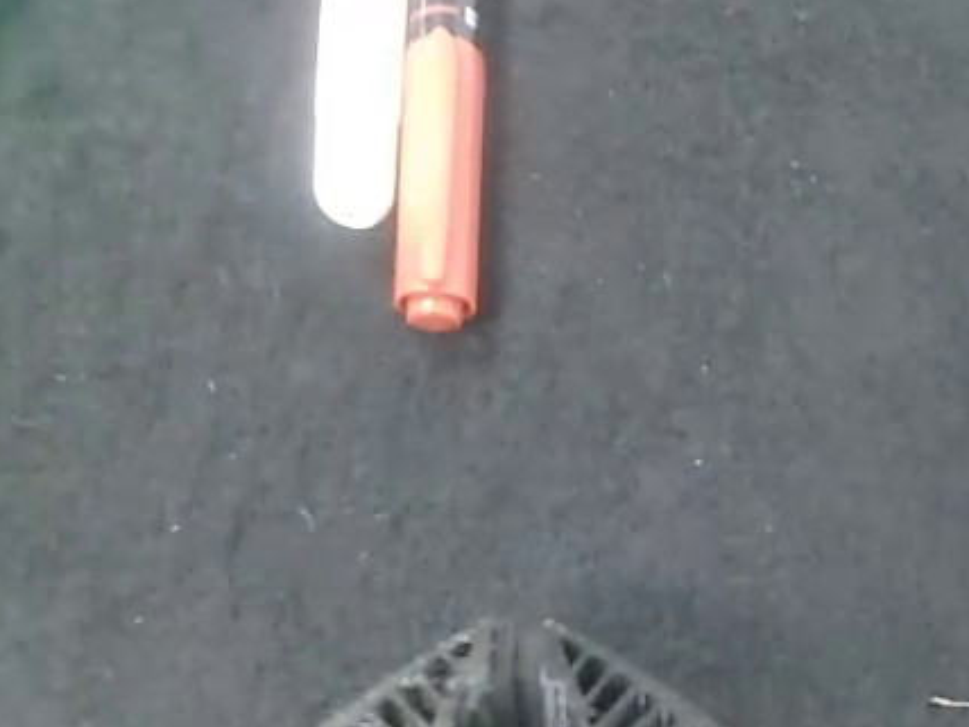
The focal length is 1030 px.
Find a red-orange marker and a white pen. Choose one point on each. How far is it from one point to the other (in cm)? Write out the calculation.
Red-orange marker: pixel (438, 184), depth: about 14.7 cm
White pen: pixel (356, 123), depth: about 15.2 cm
Difference in the image plane: about 1.6 cm
Depth difference = 15.2 - 14.7 = 0.5 cm
Straight-line distance = sqrt(difference in the image plane^2 + depth difference^2) = sqrt(1.6^2 + 0.5^2) = 1.7 cm
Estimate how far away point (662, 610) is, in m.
0.15
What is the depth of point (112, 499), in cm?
14.2
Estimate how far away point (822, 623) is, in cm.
15.1
